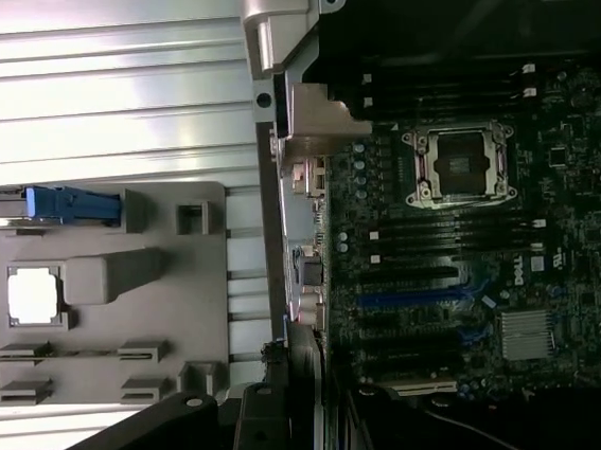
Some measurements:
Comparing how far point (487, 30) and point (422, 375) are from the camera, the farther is point (422, 375).
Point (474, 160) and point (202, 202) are 9.6 in apart.
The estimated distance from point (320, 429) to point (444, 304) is 11.1 in.
